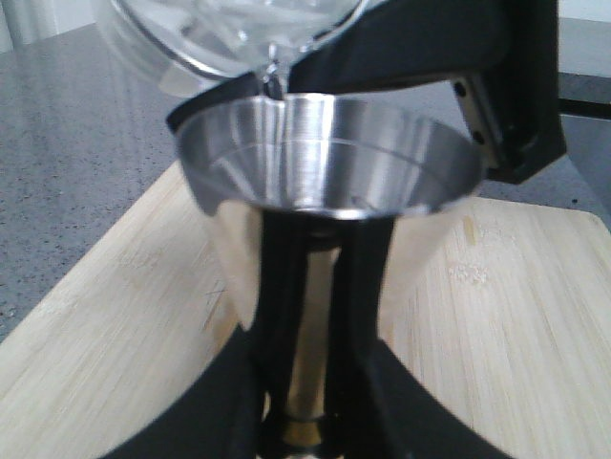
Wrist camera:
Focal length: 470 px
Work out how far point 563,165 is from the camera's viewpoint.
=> Estimated at 40.8 centimetres.
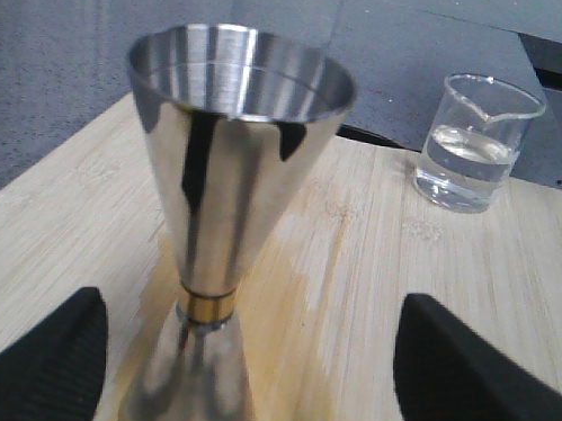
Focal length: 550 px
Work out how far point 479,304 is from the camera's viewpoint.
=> Estimated at 24.4 centimetres.
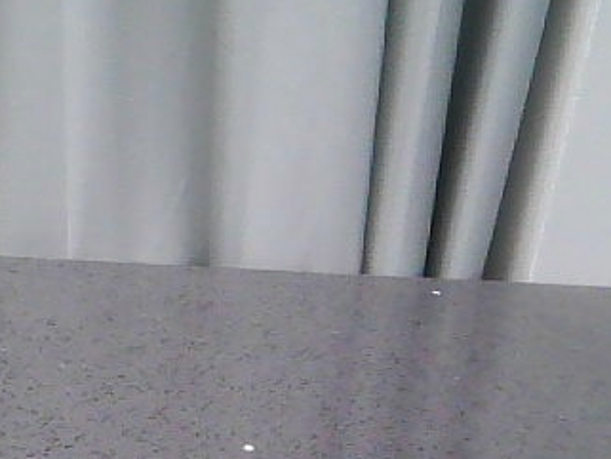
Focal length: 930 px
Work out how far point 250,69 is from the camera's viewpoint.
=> Estimated at 68.1 centimetres.
